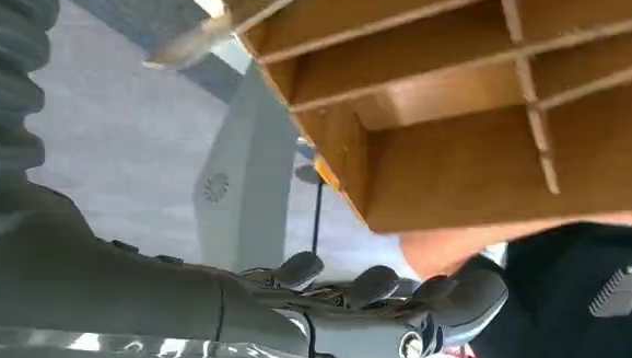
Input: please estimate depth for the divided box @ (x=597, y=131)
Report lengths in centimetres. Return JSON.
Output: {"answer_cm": 20.5}
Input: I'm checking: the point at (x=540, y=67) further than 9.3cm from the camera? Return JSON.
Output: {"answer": true}
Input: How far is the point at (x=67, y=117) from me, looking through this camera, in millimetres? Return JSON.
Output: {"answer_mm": 2215}
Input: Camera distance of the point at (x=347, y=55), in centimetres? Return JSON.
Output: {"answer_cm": 20.2}
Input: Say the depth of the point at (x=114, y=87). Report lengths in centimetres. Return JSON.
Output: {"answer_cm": 192.1}
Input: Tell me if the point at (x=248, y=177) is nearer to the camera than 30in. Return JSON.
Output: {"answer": false}
